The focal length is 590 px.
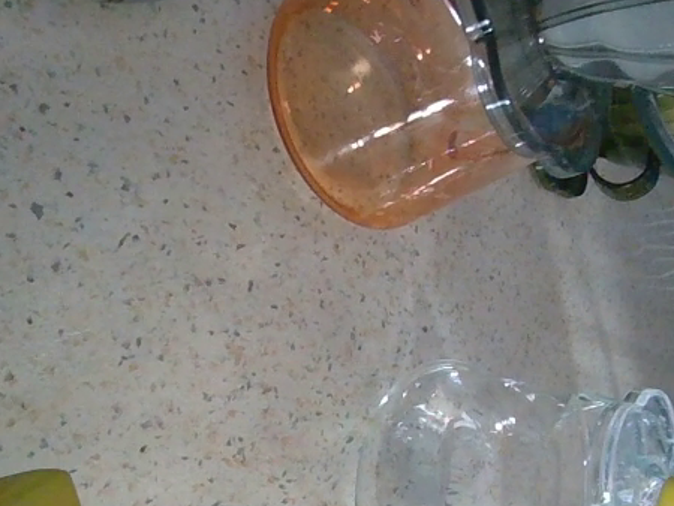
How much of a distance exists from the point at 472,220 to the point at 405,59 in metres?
0.153

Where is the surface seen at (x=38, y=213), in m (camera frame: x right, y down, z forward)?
(-0.081, -0.011, 0.161)

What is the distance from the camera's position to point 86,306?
16.6cm

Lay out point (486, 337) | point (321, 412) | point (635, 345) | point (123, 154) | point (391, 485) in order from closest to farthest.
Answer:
point (123, 154) → point (321, 412) → point (391, 485) → point (486, 337) → point (635, 345)

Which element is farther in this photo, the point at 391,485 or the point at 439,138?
the point at 391,485

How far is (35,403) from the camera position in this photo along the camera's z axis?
0.153m

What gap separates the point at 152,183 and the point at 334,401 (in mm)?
108

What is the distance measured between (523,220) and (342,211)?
178 millimetres

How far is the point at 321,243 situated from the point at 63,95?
4.13 inches

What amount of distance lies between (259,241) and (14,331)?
0.087 meters

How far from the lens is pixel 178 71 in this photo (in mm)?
199

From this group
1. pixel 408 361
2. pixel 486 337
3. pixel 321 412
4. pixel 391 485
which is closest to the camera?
pixel 321 412

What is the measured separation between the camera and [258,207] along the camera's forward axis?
0.706 feet

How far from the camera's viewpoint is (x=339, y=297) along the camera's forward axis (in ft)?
0.786

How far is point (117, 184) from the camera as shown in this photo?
17.8cm

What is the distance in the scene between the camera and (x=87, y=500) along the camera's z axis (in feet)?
0.520

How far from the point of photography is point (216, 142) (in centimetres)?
20.5

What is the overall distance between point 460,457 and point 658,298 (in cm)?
37.3

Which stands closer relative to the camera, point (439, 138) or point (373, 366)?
point (439, 138)

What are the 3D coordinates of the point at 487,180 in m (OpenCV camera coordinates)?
(0.053, -0.025, 0.206)

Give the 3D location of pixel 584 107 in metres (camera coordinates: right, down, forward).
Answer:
(0.083, -0.049, 0.196)

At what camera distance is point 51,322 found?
0.159 m

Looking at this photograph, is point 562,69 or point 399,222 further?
point 399,222
